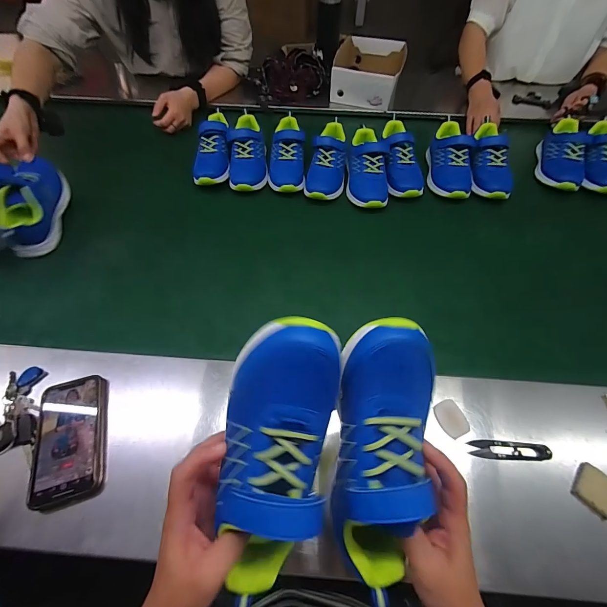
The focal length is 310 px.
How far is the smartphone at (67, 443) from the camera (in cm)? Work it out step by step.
Edge pixels: (80, 378), (64, 506)
Physical size parallel to the image plane ≈ 16.9 cm
Size in pixels = √((80 − 64)² + (506 − 378)²) = 129 px
Distance = focal length × physical size ÷ size in pixels = 310 × 16.9 ÷ 129 = 40.6 cm
